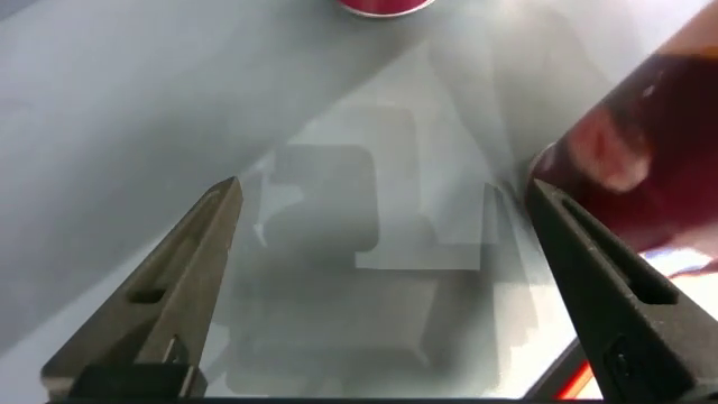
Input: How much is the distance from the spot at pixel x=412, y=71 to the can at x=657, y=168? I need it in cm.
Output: 11.5 cm
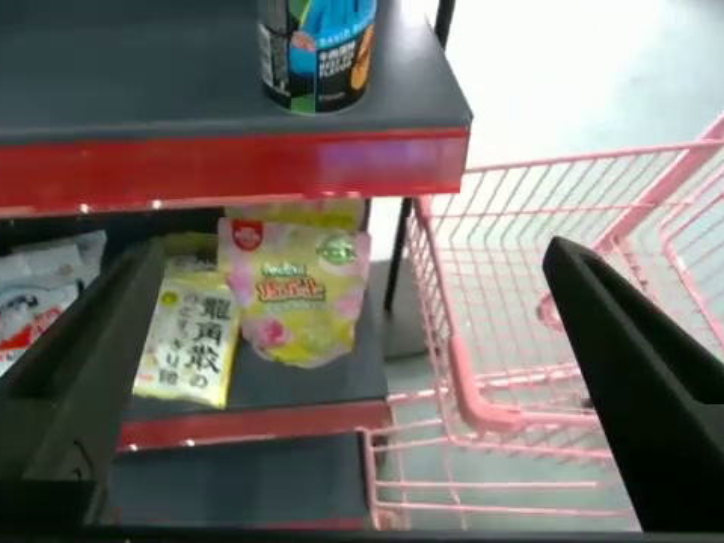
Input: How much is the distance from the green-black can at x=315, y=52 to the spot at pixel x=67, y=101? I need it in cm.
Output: 15.7 cm
